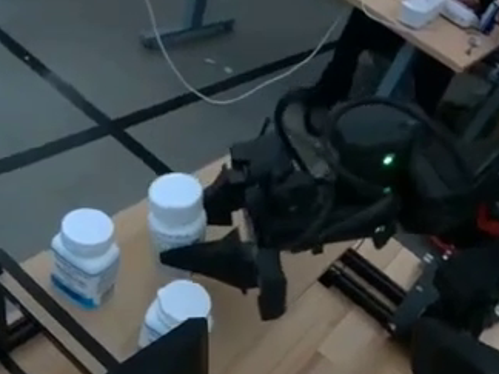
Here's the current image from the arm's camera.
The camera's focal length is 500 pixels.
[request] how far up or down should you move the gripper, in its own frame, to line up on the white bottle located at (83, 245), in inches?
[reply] It's 2.7 inches down.
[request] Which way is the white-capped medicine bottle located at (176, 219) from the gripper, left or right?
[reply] Left, that's it.
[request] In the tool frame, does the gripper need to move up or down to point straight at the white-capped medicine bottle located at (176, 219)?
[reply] It's down in the gripper's frame.
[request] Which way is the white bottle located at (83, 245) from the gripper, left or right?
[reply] Left, that's it.
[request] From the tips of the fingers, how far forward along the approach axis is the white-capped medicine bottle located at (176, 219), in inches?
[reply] 12.6 inches more.
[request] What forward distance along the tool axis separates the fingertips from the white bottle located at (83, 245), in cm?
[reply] It's 26.9 centimeters.
